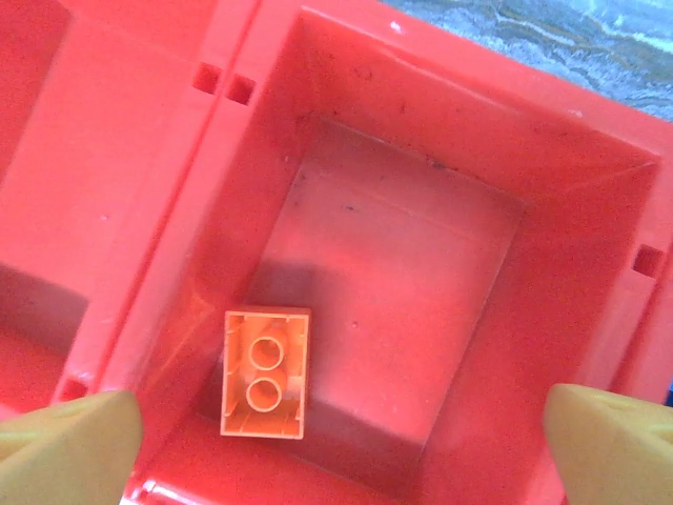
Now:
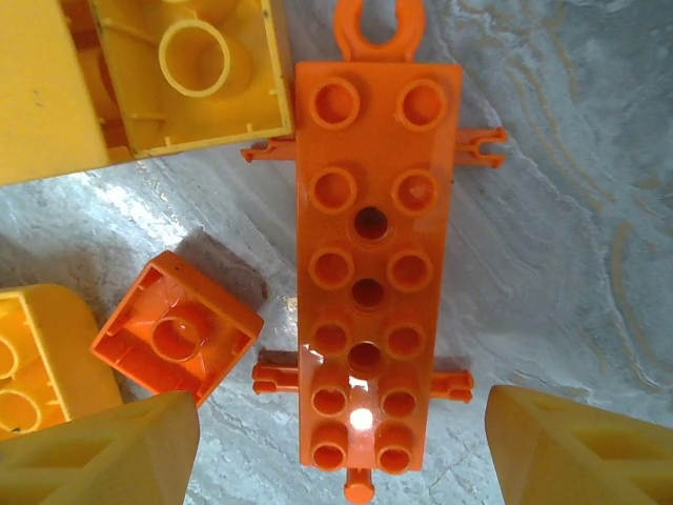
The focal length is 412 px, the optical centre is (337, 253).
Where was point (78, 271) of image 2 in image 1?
out of view
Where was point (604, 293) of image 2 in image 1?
out of view
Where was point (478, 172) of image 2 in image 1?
out of view
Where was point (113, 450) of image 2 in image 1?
on the gripper
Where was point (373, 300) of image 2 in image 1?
out of view
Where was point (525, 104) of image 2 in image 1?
out of view
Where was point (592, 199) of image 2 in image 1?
out of view
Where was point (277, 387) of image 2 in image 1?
out of view
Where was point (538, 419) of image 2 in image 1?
on the gripper
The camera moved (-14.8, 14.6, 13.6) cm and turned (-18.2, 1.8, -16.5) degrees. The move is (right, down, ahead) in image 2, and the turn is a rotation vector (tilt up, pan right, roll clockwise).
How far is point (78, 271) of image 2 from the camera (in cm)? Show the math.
In image 1: out of view, so can't triangulate
Estimated depth ≈ 11.2 cm
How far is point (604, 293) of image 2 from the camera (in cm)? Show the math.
In image 1: out of view, so can't triangulate
Estimated depth ≈ 10.8 cm
